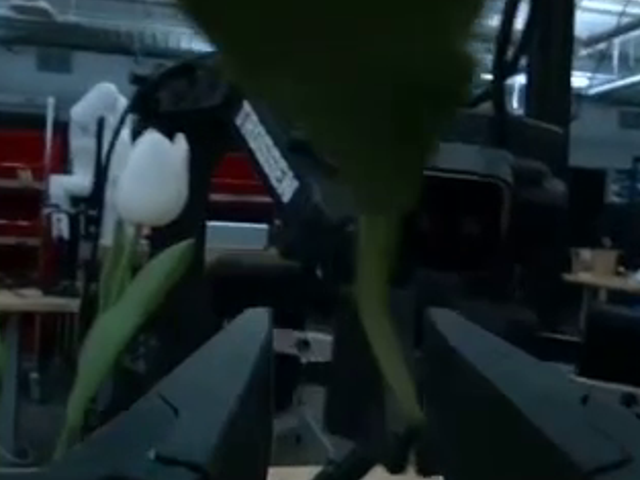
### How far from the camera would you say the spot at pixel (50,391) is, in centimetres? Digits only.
337.4

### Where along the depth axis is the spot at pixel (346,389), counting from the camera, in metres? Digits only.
0.237

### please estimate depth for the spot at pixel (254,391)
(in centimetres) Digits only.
8.1

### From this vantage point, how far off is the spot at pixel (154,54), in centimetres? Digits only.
477.4

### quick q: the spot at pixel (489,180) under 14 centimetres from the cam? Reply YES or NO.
NO

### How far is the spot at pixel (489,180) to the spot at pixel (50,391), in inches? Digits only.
139.2

